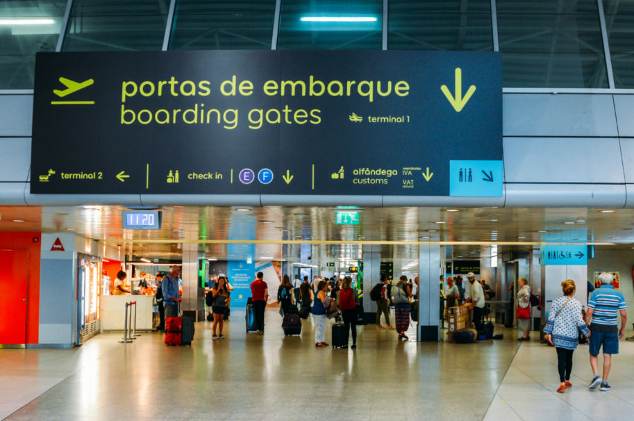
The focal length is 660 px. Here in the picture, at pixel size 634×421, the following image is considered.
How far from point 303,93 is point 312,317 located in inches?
777

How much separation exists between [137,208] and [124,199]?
65 centimetres

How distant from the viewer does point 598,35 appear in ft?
34.0

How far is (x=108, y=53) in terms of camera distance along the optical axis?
945 cm

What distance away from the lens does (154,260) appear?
3456cm

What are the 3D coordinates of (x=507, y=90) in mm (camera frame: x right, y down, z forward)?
(2748, -1724, 9477)

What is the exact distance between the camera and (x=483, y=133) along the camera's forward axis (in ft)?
29.9

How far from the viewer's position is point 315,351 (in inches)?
570

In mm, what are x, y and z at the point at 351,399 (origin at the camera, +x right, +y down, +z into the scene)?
(458, 2546, 8859)

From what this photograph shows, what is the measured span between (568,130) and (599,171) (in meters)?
0.72

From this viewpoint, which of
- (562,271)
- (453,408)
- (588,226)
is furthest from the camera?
(562,271)

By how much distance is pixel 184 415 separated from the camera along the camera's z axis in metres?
7.86

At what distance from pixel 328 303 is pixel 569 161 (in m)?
7.60

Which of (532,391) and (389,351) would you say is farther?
(389,351)

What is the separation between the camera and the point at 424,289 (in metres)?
16.8

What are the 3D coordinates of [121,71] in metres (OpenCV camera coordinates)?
(-2.79, -1.99, 9.41)

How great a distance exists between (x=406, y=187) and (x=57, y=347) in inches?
382

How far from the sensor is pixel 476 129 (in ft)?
29.9

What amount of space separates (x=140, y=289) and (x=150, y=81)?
1341 centimetres

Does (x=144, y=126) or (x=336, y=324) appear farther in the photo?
(x=336, y=324)

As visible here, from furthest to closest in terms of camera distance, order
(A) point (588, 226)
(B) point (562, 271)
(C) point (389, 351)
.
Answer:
1. (B) point (562, 271)
2. (C) point (389, 351)
3. (A) point (588, 226)

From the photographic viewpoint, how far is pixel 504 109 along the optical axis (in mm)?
9422

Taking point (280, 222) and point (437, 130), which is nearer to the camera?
point (437, 130)
